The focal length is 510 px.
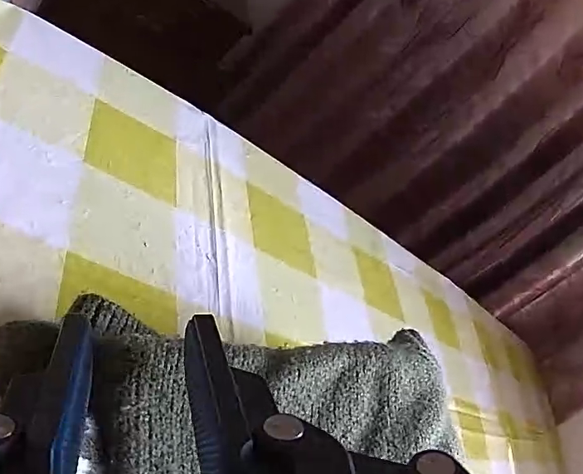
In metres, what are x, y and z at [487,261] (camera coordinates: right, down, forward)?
(0.289, 0.039, 0.706)

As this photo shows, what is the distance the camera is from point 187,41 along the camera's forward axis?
1.258 m

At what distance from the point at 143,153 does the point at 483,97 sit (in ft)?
2.482

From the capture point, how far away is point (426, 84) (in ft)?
3.201

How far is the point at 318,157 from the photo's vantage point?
114.8 cm

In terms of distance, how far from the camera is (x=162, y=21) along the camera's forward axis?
1.208 m

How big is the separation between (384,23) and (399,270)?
0.886m

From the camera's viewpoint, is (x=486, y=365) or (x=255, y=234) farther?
(x=486, y=365)

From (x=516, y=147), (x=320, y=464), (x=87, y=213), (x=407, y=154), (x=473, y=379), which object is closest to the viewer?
(x=320, y=464)

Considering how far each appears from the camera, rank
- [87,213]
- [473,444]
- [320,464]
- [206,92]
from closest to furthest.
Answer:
[320,464] < [87,213] < [473,444] < [206,92]

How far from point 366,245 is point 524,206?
0.401 meters

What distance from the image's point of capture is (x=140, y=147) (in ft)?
0.857

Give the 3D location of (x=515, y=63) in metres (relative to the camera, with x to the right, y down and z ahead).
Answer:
(0.418, -0.285, 0.814)

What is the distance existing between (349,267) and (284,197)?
0.070 metres

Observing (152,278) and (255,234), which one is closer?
(152,278)

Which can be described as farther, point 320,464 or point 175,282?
point 175,282

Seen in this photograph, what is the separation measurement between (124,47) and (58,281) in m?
1.229

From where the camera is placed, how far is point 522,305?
0.657m

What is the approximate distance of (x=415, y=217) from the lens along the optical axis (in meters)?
0.879

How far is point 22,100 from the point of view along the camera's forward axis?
21.0 cm

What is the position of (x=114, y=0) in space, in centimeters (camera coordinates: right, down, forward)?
(-42.4, -60.2, 113.5)

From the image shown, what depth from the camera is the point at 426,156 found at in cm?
90.8

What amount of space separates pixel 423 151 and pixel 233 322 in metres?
0.757
